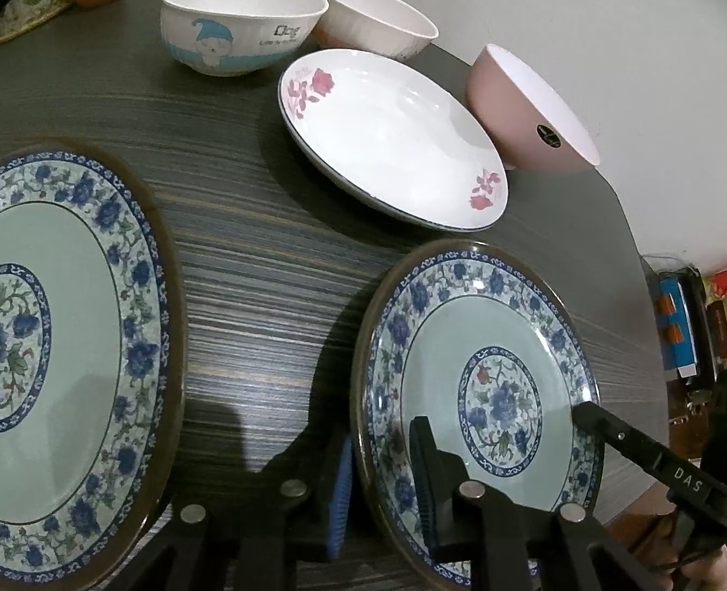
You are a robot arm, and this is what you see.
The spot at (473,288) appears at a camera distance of 18.2 centimetres.
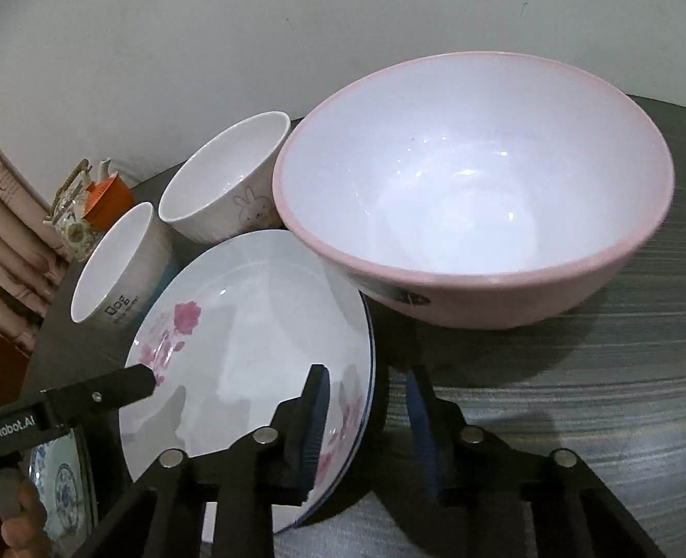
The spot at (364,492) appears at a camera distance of 11.7 centimetres.
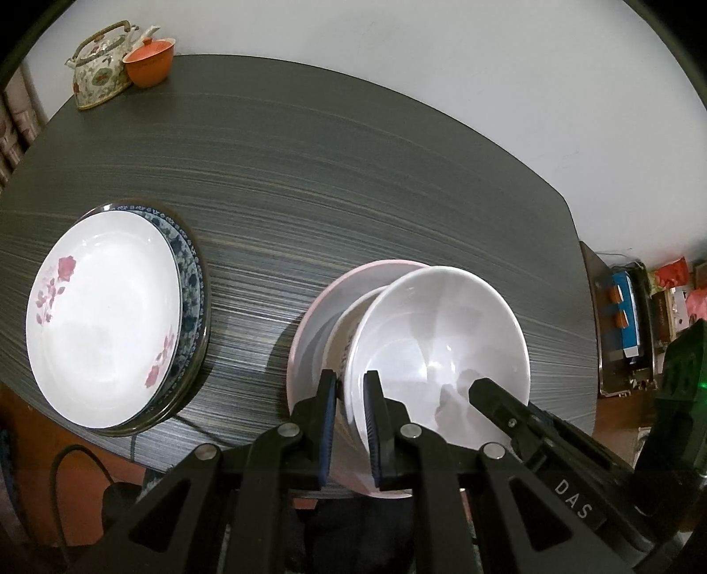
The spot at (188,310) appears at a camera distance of 16.8 centimetres.
